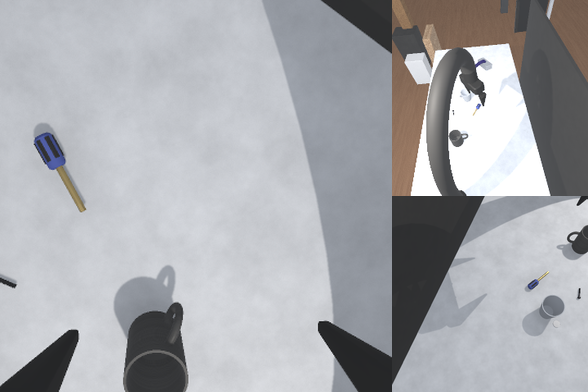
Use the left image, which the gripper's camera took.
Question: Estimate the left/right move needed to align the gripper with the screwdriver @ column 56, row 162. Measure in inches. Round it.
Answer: 6 inches to the left to line up with the screwdriver @ column 56, row 162.

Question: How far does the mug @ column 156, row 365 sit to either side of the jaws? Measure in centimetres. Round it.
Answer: Maybe 3 centimetres to the left.

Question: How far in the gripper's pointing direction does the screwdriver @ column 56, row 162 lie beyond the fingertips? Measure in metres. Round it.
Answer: Roughly 0.28 metres.

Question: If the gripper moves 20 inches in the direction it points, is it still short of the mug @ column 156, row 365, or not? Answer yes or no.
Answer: No

